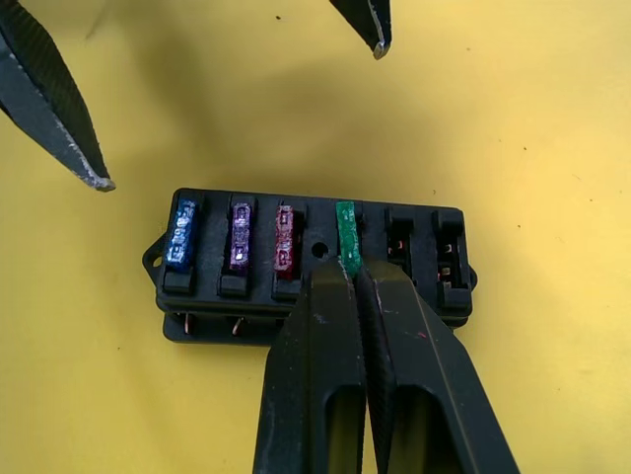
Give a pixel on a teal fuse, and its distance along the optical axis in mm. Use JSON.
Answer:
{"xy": [345, 231], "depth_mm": 111}

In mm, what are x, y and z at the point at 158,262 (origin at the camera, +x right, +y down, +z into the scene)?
(-55, 9, 132)

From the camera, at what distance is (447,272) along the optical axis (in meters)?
0.121

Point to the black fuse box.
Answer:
(310,263)

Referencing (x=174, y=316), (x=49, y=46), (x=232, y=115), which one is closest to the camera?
(x=49, y=46)

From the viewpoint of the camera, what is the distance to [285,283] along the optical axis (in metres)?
0.112

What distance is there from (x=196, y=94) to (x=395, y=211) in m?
0.096

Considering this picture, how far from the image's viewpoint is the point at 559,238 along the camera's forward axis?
15.3cm

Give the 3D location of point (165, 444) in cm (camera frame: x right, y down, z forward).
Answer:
(-4.6, 6.2, 11.5)

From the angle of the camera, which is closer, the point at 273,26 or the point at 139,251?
the point at 139,251

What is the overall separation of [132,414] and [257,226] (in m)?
0.068

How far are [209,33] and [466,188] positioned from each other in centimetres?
12.9

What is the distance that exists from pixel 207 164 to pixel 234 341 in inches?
2.66

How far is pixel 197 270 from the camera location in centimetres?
11.4

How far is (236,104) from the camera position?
158 millimetres

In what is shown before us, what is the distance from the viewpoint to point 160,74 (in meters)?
0.159

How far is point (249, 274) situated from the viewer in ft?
0.376

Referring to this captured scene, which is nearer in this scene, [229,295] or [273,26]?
[229,295]

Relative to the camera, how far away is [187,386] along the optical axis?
0.122m
